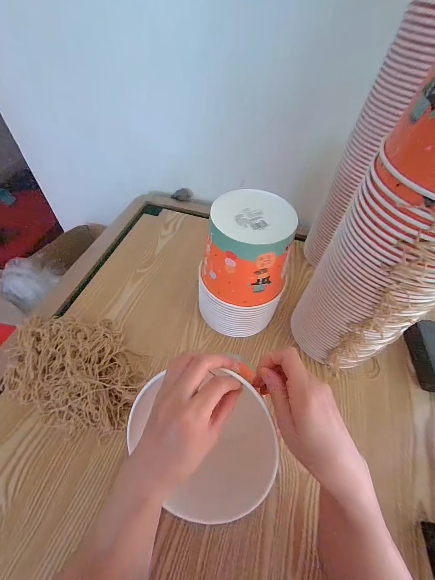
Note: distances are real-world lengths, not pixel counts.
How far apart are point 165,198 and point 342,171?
0.501m

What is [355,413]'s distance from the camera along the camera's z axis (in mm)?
451

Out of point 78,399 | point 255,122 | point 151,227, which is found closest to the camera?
point 78,399

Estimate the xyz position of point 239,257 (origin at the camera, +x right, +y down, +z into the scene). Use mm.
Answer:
(32, -46, 366)

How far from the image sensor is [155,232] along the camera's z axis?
691 millimetres

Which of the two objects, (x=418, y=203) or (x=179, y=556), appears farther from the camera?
(x=179, y=556)

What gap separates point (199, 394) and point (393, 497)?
0.392 m

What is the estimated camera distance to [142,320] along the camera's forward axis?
53.2 cm

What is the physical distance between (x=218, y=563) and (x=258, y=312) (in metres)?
0.346

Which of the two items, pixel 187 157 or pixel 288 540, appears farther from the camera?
pixel 187 157

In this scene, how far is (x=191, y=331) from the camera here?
53.1 centimetres

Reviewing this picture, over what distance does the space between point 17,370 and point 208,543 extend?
0.395 m

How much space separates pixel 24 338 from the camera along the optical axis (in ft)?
1.565

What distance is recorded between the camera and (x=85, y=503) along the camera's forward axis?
14.55 inches

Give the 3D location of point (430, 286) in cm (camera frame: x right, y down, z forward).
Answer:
(23.8, -0.4, 28.9)

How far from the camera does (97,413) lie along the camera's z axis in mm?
399

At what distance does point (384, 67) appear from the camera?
1.333 feet

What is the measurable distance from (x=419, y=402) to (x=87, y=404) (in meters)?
0.567

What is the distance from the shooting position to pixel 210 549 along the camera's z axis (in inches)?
13.59

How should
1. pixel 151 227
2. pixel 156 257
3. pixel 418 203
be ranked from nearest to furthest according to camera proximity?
pixel 418 203
pixel 156 257
pixel 151 227

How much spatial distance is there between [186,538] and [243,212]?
46.7cm

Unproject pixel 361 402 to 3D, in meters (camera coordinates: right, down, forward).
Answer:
(0.257, 0.201, 0.461)

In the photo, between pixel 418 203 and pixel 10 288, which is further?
pixel 10 288
